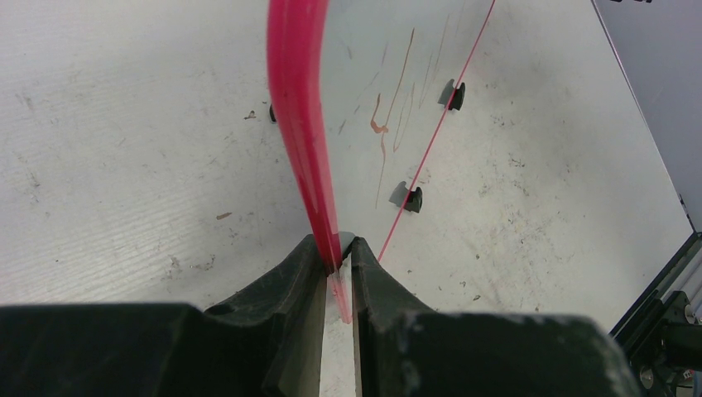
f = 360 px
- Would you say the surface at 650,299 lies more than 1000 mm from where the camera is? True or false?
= False.
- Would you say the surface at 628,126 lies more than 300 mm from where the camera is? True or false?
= True.
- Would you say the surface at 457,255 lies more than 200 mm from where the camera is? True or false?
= True.
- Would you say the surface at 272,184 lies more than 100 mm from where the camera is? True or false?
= True.
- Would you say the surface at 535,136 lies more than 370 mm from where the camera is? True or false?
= True.
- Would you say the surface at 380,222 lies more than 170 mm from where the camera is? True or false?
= True.
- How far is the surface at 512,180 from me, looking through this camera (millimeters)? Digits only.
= 447
